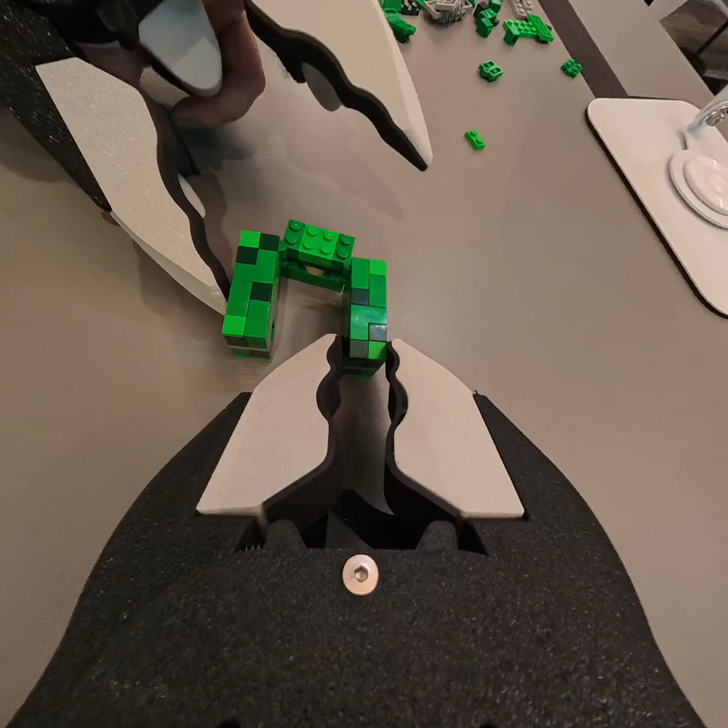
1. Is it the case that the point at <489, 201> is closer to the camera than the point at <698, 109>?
yes
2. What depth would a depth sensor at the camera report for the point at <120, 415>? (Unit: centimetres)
Approximately 13 centimetres.
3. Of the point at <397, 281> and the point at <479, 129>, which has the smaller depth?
The point at <397, 281> sits closer.
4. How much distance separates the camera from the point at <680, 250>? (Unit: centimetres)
About 24 centimetres from the camera.
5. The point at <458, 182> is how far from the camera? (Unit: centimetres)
Somewhere near 21 centimetres.
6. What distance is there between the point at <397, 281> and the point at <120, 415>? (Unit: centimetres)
Looks like 15 centimetres.
